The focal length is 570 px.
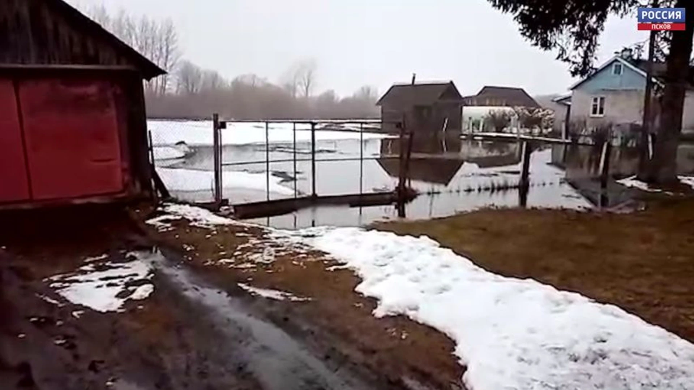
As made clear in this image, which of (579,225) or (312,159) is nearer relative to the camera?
(579,225)

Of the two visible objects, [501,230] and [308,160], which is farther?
[308,160]

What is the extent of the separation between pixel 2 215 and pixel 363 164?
14367 mm

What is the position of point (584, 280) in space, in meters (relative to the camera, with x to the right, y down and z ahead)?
(2.50, 0.90, 6.02)

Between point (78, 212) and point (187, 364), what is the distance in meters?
5.79

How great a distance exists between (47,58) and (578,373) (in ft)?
26.2

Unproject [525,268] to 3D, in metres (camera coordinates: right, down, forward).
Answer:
(2.00, 0.83, 6.44)

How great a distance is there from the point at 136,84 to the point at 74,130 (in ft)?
4.04

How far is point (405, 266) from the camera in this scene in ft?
20.3

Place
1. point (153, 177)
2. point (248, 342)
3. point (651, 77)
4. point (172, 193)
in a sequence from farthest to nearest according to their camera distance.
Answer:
point (651, 77) > point (172, 193) > point (153, 177) > point (248, 342)

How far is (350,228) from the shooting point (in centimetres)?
875

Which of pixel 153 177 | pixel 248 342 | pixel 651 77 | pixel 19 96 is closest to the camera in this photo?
pixel 248 342

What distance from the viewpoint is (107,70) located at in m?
8.87

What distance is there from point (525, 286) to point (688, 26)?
424 inches

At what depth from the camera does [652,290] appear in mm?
5715

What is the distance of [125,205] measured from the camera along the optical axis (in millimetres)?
9422

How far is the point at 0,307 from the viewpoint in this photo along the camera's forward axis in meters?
5.24

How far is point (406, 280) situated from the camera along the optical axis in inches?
226

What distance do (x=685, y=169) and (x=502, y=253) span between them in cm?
1486

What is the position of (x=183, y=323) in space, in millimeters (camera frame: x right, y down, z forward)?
(-1392, 1094, 4855)

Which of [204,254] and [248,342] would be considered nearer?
[248,342]

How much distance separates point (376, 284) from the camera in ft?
18.8

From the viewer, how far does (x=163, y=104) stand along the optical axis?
140ft
